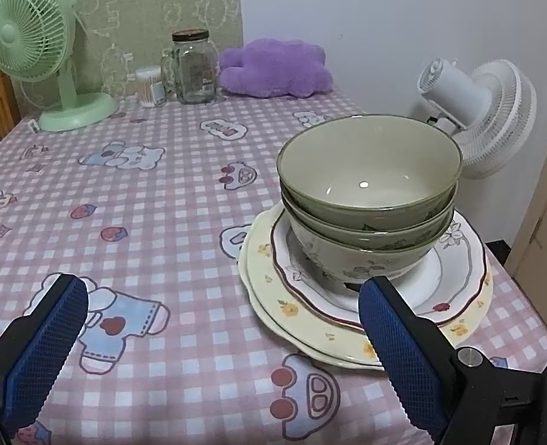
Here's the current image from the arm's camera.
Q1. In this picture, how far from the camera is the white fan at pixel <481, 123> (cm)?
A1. 67 cm from the camera.

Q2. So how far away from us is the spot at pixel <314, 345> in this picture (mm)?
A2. It's 221 mm away.

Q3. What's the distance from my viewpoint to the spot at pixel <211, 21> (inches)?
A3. That's 27 in.

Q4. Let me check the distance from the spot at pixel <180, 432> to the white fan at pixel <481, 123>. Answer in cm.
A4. I'd say 77 cm.

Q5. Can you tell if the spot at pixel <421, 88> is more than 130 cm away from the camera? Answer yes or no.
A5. No

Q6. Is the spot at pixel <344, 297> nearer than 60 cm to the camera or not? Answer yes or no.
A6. Yes

